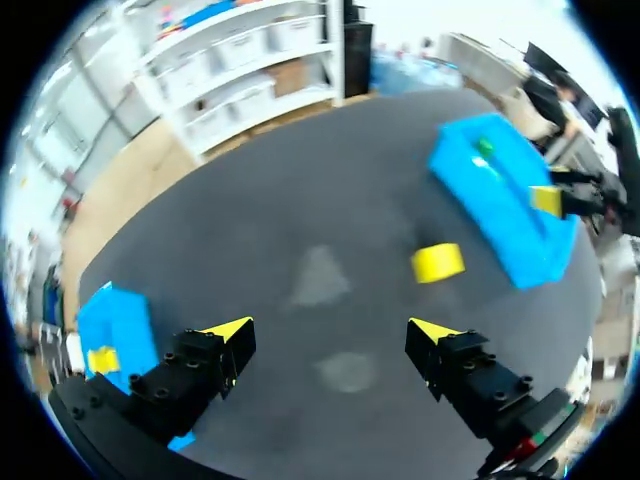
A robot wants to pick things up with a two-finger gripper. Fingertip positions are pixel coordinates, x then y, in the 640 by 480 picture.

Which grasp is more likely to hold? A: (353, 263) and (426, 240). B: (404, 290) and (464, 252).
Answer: B

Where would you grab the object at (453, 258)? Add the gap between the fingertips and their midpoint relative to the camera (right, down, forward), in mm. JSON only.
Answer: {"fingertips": [[427, 242], [441, 289]], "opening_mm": 54, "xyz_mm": [113, 23, 207]}

